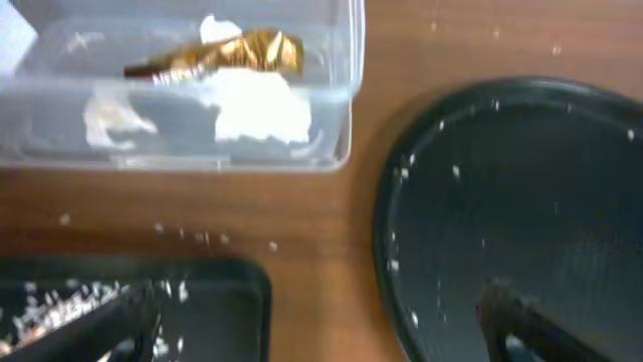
hand lateral shift for the tub at (x=342, y=120): right 1.9 centimetres
the tub at (x=342, y=120) offset from the gripper tips along pointing direction: 23.4 centimetres
